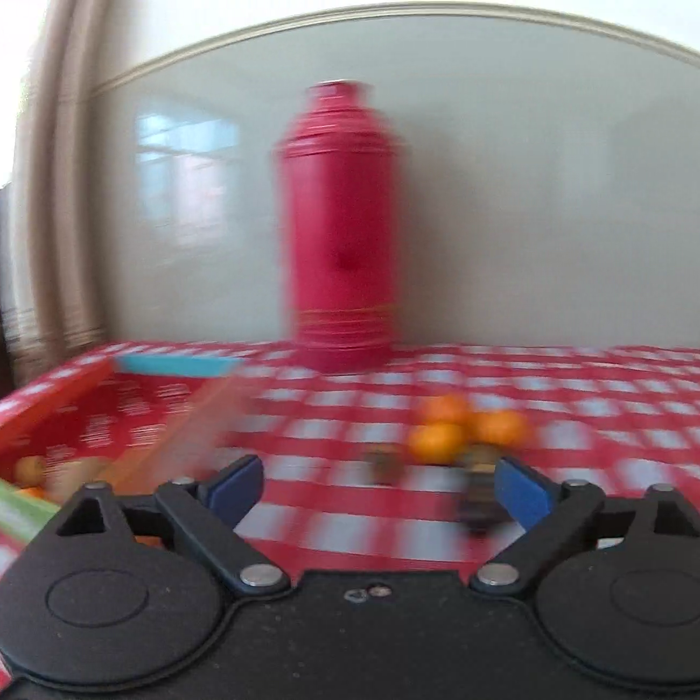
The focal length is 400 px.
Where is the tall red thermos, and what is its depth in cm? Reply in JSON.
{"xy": [343, 226], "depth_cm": 41.8}
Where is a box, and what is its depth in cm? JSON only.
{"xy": [95, 420], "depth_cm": 33.3}
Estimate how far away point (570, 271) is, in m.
0.54
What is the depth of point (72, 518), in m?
0.07
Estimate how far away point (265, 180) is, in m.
0.56
